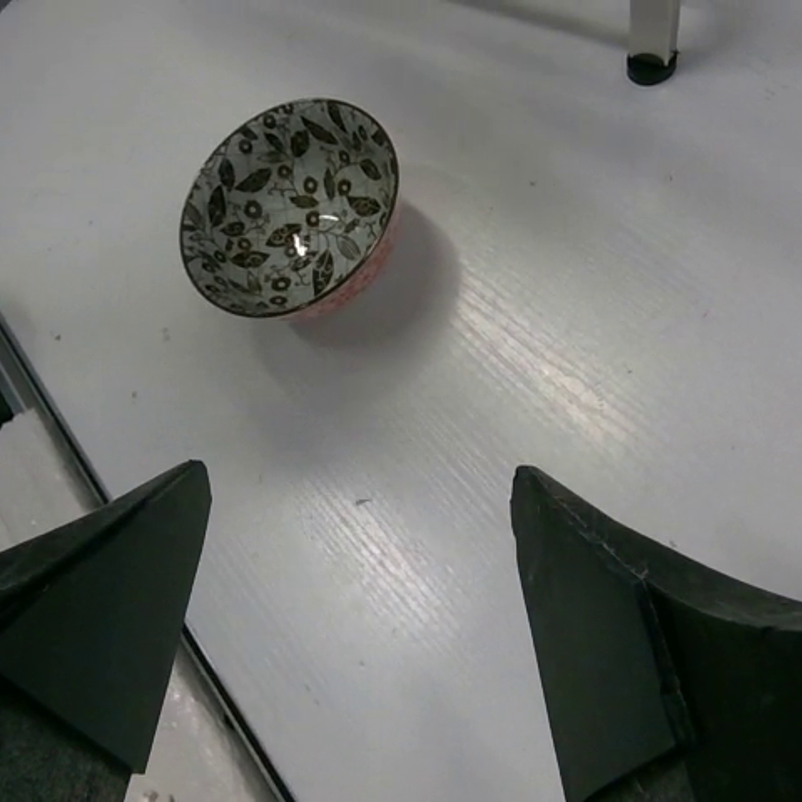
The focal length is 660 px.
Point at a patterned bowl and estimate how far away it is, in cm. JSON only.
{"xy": [289, 203], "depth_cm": 36.5}
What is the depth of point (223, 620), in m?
0.326
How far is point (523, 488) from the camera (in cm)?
13.5
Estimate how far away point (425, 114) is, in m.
0.366
